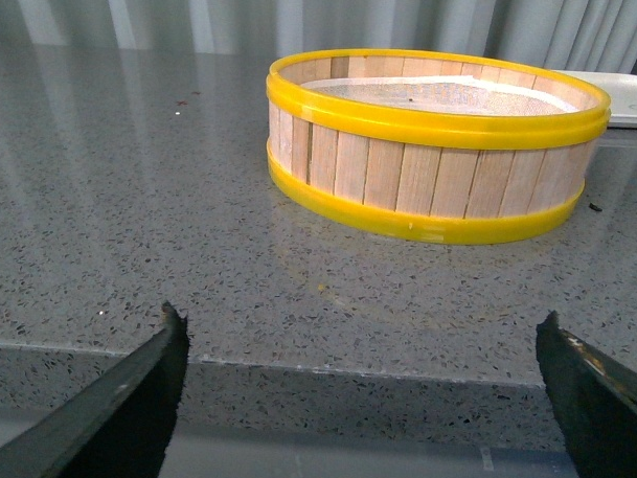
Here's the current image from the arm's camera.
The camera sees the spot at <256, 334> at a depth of 16.2 cm.
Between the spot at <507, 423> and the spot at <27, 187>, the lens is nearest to the spot at <507, 423>.
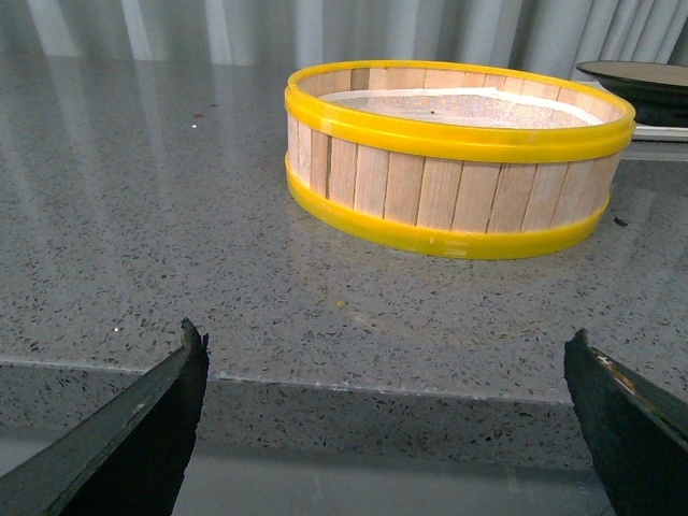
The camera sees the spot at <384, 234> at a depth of 22.9 cm.
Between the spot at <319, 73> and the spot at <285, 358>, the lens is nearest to the spot at <285, 358>.
